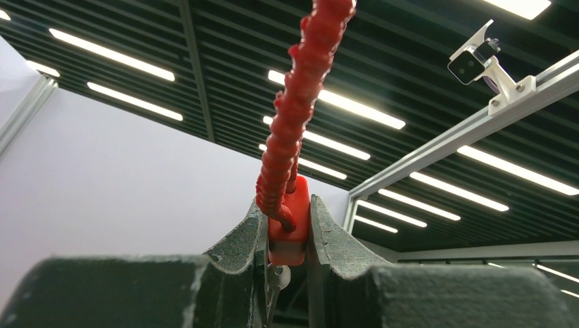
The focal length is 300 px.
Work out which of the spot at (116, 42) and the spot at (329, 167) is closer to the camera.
The spot at (116, 42)
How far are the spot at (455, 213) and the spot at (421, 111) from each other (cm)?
226 cm
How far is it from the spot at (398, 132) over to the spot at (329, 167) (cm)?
121 cm
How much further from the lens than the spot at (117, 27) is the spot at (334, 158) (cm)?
97 cm
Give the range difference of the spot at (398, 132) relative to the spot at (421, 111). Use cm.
39 cm
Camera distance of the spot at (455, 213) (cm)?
387 cm
